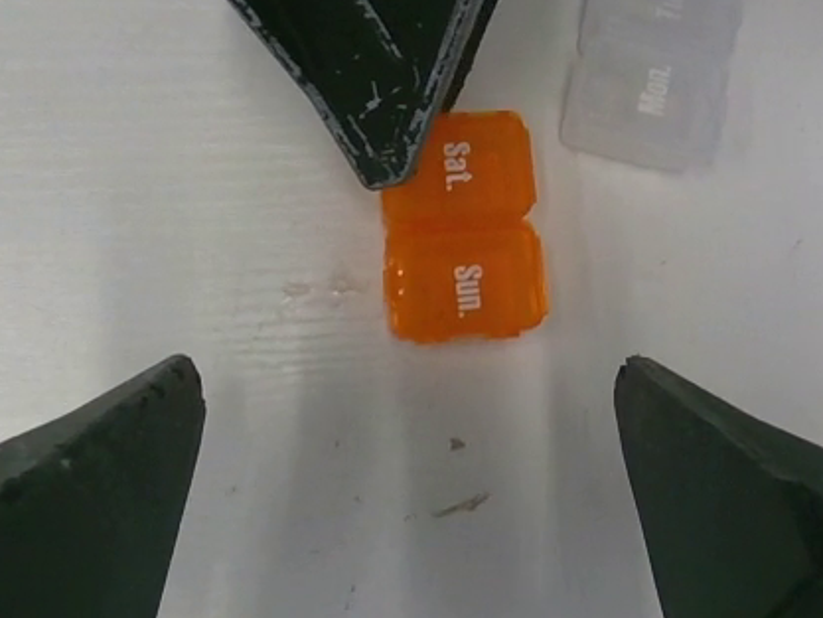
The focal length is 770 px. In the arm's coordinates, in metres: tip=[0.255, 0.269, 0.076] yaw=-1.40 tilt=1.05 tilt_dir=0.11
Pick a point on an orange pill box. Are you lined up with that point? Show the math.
Orange pill box: pixel (474, 174)
Where the gripper would land if it went straight down: (387, 385)
Offset right in the picture ≈ 0.019 m
Offset up in the picture ≈ 0.053 m
Picture right, in the arm's axes = (cos(yaw), sin(yaw)) = (cos(-1.40), sin(-1.40)) = (0.170, -0.985)
Picture up, in the arm's axes = (-sin(yaw), cos(yaw)) = (0.985, 0.170)
Move = offset right × picture right + offset up × picture up = 0.019 × (0.170, -0.985) + 0.053 × (0.985, 0.170) = (0.055, -0.010) m
Target = tip + move = (0.255, 0.269) + (0.055, -0.010) = (0.310, 0.259) m
Distance to move = √(0.055² + (-0.010)²) = 0.056 m
Lined up (within 0.02 m)? 0.056 ≥ 0.02, so no
